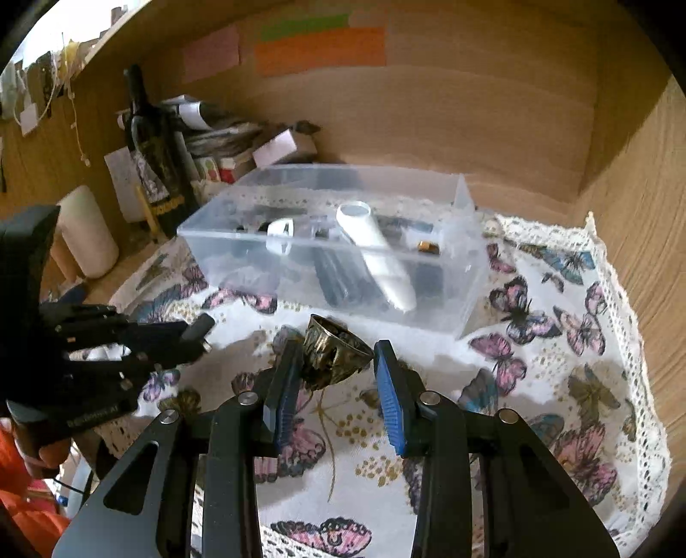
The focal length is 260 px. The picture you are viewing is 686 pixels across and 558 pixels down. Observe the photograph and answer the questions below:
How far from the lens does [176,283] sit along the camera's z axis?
268 mm

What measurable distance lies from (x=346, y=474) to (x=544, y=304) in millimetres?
228

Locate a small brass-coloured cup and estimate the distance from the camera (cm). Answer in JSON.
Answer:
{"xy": [334, 353], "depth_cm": 10.5}

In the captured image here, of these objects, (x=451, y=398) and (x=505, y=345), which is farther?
(x=505, y=345)

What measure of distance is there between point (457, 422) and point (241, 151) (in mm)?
394

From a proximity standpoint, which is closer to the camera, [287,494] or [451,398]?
[287,494]

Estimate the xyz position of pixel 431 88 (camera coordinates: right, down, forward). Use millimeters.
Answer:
(128, -262, 265)

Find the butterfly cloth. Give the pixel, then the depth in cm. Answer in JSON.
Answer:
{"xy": [557, 344], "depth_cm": 16.7}

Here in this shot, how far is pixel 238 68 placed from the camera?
1.019 ft

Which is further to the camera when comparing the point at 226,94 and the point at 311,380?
the point at 226,94

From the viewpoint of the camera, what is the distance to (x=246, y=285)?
9.33 inches

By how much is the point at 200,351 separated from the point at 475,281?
19.3 cm

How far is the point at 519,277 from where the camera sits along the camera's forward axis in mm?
227

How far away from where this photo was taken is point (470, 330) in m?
0.194

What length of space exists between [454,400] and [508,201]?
0.326 m

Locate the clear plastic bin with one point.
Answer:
(465, 258)

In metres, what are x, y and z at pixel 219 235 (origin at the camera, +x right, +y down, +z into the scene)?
(-0.093, -0.039, 0.196)

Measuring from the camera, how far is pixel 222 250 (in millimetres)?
210

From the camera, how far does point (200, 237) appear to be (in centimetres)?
20.7

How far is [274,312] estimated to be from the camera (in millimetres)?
228
